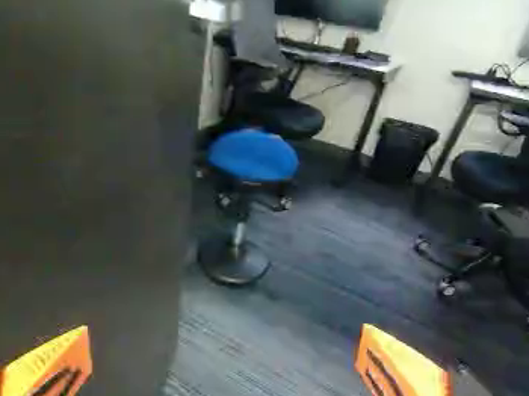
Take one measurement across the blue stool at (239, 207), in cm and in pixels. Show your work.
Physical size ~ 61.4 cm
Edge pixels: (217, 283), (261, 132)
Size in pixels = sqrt((261 - 217)**2 + (283 - 132)**2) = 157 px
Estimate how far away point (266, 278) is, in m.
1.610
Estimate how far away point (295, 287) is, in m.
1.585
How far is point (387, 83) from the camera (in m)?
2.541
